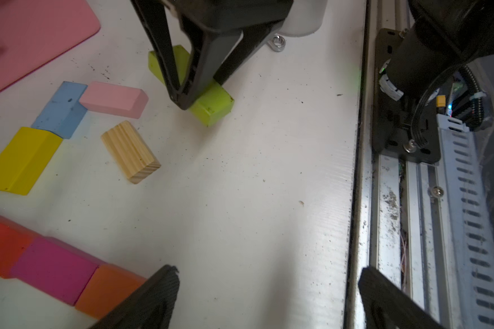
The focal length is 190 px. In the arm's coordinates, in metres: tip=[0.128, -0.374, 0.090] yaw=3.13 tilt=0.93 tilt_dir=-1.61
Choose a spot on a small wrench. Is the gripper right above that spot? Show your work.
Small wrench: at (276, 45)
Spot straight below the gripper: (266, 271)
Gap right in the image ≈ 0.011 m
Gap up in the image ≈ 0.259 m
Image right, in the arm's axes = (cos(yaw), sin(yaw)) = (cos(3.13), sin(3.13)) = (-1.000, 0.012)
Image up, in the arm's axes = (-sin(yaw), cos(yaw)) = (-0.012, -1.000)
Move = gap right · image right + gap up · image up = 0.011 · (-1.000, 0.012) + 0.259 · (-0.012, -1.000) = (-0.014, -0.259) m
Goal = tip + move = (0.128, -0.374) + (-0.014, -0.259) = (0.114, -0.633) m
Distance to move = √((-0.014)² + (-0.259)²) = 0.259 m
Lined up (within 0.02 m)? 0.259 ≥ 0.02, so no
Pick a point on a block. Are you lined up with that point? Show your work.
Block: at (212, 105)
Spot straight below the gripper: (266, 271)
Gap right in the image ≈ -0.050 m
Gap up in the image ≈ 0.124 m
Image right, in the arm's axes = (cos(yaw), sin(yaw)) = (cos(3.13), sin(3.13)) = (-1.000, 0.012)
Image up, in the arm's axes = (-sin(yaw), cos(yaw)) = (-0.012, -1.000)
Move = gap right · image right + gap up · image up = -0.050 · (-1.000, 0.012) + 0.124 · (-0.012, -1.000) = (0.049, -0.125) m
Goal = tip + move = (0.128, -0.374) + (0.049, -0.125) = (0.177, -0.499) m
Distance to move = √(0.049² + (-0.125)²) = 0.134 m
Lined up (within 0.02 m)? 0.134 ≥ 0.02, so no
